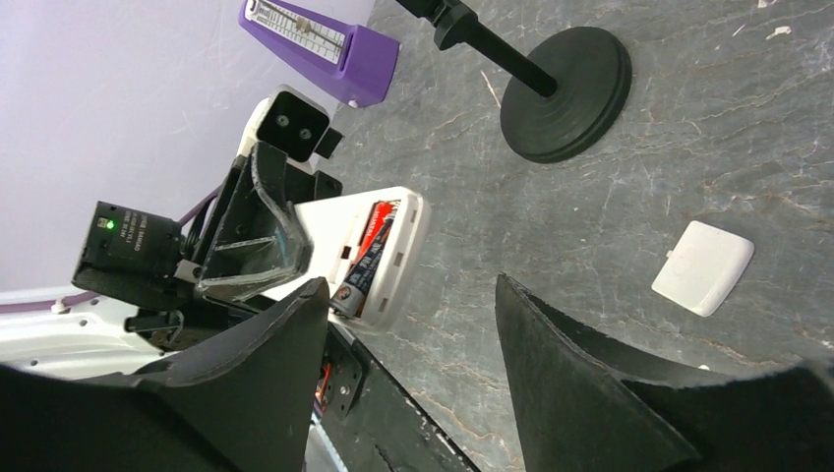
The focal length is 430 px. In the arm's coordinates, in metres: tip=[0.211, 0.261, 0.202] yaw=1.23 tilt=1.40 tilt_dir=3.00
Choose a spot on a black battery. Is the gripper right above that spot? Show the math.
Black battery: at (356, 283)
Spot straight below the gripper: (410, 286)
Offset right in the picture ≈ -0.014 m
Offset up in the picture ≈ 0.001 m
Picture right, in the arm's axes = (cos(yaw), sin(yaw)) = (cos(1.23), sin(1.23)) = (0.334, 0.942)
Picture up, in the arm's axes = (-sin(yaw), cos(yaw)) = (-0.942, 0.334)
Move = offset right × picture right + offset up × picture up = -0.014 × (0.334, 0.942) + 0.001 × (-0.942, 0.334) = (-0.006, -0.013) m
Target = tip + move = (0.211, 0.261) + (-0.006, -0.013) = (0.205, 0.248) m
Length of the move = √((-0.006)² + (-0.013)²) = 0.014 m
Lined up (within 0.02 m)? 0.014 < 0.02, so yes
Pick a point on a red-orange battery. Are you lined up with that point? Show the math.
Red-orange battery: at (378, 223)
Spot straight below the gripper: (410, 286)
Offset right in the picture ≈ -0.009 m
Offset up in the picture ≈ 0.025 m
Picture right, in the arm's axes = (cos(yaw), sin(yaw)) = (cos(1.23), sin(1.23)) = (0.334, 0.942)
Picture up, in the arm's axes = (-sin(yaw), cos(yaw)) = (-0.942, 0.334)
Move = offset right × picture right + offset up × picture up = -0.009 × (0.334, 0.942) + 0.025 × (-0.942, 0.334) = (-0.027, 0.000) m
Target = tip + move = (0.211, 0.261) + (-0.027, 0.000) = (0.184, 0.261) m
Length of the move = √((-0.027)² + 0.000²) = 0.027 m
Lined up (within 0.02 m)? 0.027 ≥ 0.02, so no
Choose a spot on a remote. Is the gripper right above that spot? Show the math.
Remote: at (404, 236)
Spot straight below the gripper: (410, 286)
Offset right in the picture ≈ 0.005 m
Offset up in the picture ≈ 0.016 m
Picture right, in the arm's axes = (cos(yaw), sin(yaw)) = (cos(1.23), sin(1.23)) = (0.334, 0.942)
Picture up, in the arm's axes = (-sin(yaw), cos(yaw)) = (-0.942, 0.334)
Move = offset right × picture right + offset up × picture up = 0.005 × (0.334, 0.942) + 0.016 × (-0.942, 0.334) = (-0.013, 0.010) m
Target = tip + move = (0.211, 0.261) + (-0.013, 0.010) = (0.198, 0.271) m
Length of the move = √((-0.013)² + 0.010²) = 0.016 m
Lined up (within 0.02 m)? 0.016 < 0.02, so yes
